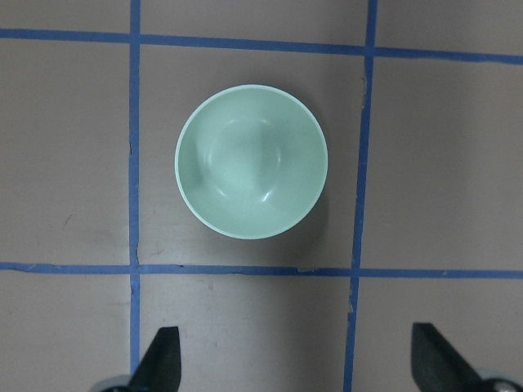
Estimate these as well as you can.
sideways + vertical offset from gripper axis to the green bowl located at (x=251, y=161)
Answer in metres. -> left by 0.027 m, up by 0.068 m
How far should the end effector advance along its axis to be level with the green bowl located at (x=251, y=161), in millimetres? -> 243 mm
